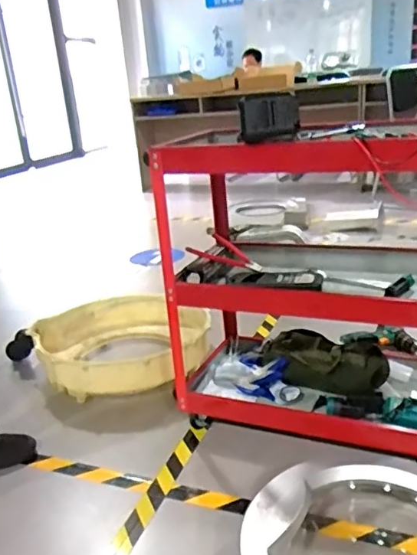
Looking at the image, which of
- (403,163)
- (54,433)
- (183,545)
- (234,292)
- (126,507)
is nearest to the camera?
(403,163)

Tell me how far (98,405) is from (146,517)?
1.521 ft

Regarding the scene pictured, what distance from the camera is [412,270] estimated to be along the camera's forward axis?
1372 mm

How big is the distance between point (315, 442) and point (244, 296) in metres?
0.377

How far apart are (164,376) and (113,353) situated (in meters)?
0.389

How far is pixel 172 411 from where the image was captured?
1.503 meters

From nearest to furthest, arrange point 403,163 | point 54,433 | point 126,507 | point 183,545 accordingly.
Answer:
point 403,163 → point 183,545 → point 126,507 → point 54,433

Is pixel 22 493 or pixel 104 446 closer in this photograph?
pixel 22 493

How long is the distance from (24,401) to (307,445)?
842mm

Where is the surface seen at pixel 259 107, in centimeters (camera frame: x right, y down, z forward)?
(9.4, -31.2, 103.5)

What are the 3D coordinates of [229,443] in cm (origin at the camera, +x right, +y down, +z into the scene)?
(5.1, 40.8, 131.3)

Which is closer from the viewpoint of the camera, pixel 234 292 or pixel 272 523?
pixel 272 523

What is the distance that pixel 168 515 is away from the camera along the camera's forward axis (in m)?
1.102

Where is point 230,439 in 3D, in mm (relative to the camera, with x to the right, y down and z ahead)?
(54, 400, 1320)

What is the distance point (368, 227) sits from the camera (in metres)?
2.850

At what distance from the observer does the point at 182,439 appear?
135.6 cm

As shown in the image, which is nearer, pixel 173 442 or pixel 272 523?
pixel 272 523

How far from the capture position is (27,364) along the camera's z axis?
1770 millimetres

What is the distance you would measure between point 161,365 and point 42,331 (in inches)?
19.75

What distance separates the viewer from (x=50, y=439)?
1.396 m

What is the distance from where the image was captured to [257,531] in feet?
2.901

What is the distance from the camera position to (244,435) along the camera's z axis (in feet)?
4.319

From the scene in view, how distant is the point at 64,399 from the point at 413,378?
969 mm
